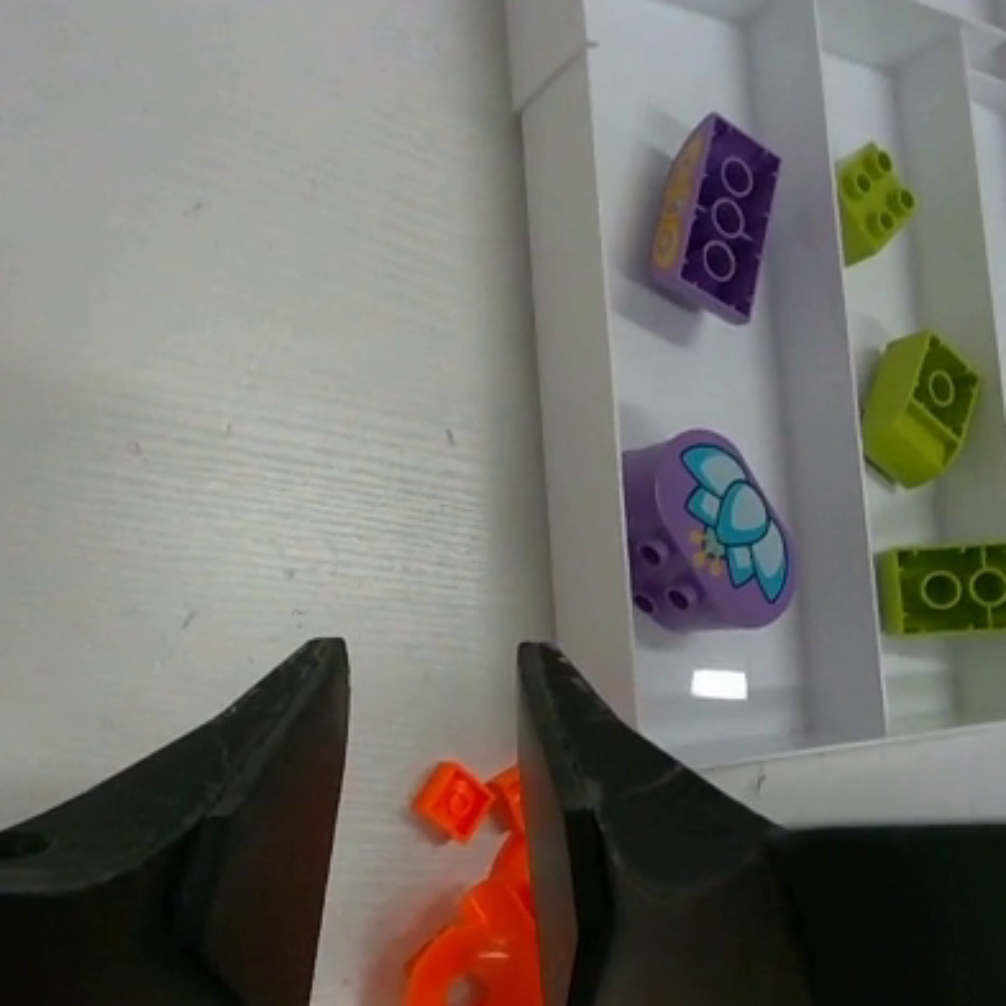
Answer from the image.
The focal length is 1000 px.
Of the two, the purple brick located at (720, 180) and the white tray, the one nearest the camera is the purple brick.
